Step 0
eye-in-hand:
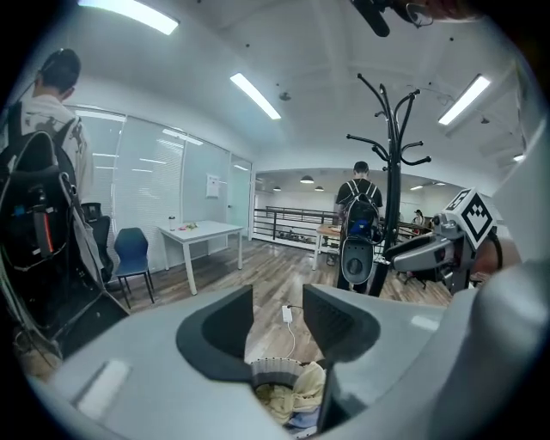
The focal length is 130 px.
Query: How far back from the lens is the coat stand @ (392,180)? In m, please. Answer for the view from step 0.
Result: 0.37 meters
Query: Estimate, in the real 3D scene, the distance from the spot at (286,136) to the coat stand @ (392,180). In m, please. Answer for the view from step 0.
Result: 3.46 meters
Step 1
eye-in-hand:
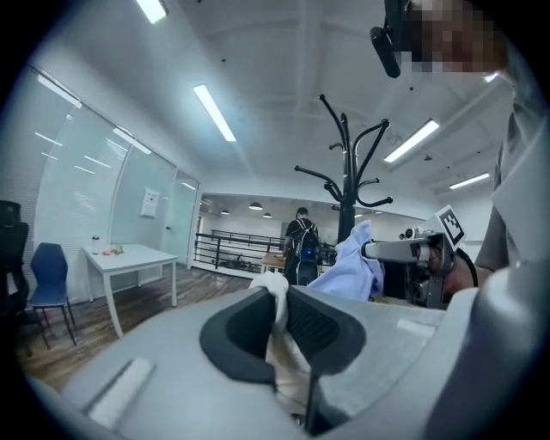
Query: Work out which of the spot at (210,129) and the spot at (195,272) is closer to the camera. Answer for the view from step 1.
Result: the spot at (210,129)
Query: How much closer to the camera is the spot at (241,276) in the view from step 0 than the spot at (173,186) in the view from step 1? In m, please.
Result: 0.30 meters
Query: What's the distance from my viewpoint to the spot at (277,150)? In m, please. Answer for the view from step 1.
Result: 3.07 meters
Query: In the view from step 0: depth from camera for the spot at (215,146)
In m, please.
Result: 2.28 meters
